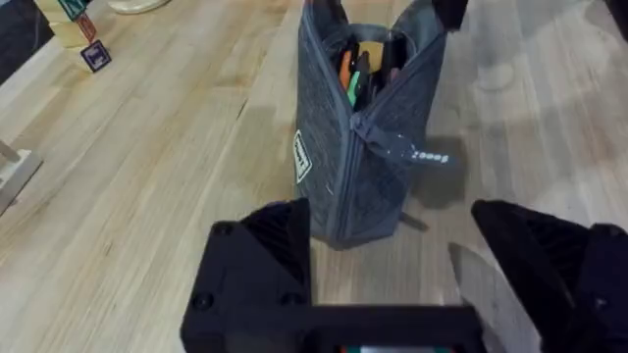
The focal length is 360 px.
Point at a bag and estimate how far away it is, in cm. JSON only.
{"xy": [339, 158], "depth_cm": 21.8}
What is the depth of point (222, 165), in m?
0.323
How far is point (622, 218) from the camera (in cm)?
25.7
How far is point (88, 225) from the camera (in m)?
0.298
